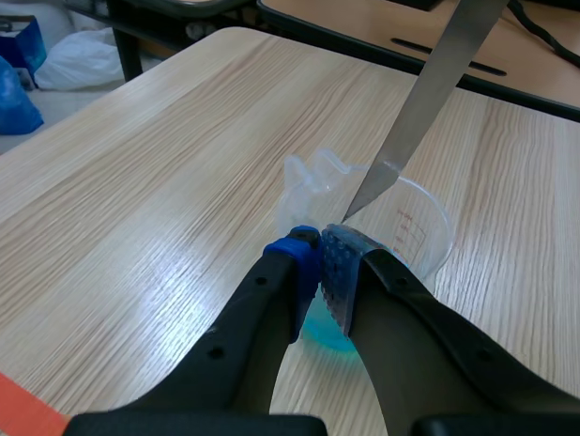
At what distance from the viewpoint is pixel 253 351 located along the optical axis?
63mm

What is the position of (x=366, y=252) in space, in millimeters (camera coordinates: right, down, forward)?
(19, 9, 92)

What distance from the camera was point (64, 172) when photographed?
0.335m

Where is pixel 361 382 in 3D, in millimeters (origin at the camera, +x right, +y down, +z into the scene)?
(45, 103, 226)

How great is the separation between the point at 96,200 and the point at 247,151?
0.146 m

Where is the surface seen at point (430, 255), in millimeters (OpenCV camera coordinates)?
(70, 19, 184)

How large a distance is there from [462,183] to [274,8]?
0.466m

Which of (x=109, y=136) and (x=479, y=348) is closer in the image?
(x=479, y=348)

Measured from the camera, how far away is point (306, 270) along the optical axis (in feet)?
0.331

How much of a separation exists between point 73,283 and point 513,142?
460mm

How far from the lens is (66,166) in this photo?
1.116ft

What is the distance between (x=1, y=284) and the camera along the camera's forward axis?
256mm

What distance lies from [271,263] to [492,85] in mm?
531

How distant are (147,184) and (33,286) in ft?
0.396

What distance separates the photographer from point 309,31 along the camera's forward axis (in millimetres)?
607

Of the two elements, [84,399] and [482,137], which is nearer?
[84,399]

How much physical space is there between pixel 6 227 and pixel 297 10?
55.6cm

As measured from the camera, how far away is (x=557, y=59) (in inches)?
22.75

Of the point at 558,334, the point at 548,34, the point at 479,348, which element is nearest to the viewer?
the point at 479,348

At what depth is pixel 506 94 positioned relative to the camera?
0.493 m

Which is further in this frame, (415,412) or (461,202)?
(461,202)

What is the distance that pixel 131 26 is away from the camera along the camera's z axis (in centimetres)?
96.2

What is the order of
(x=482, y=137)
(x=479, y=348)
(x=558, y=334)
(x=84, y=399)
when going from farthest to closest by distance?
(x=482, y=137)
(x=558, y=334)
(x=84, y=399)
(x=479, y=348)
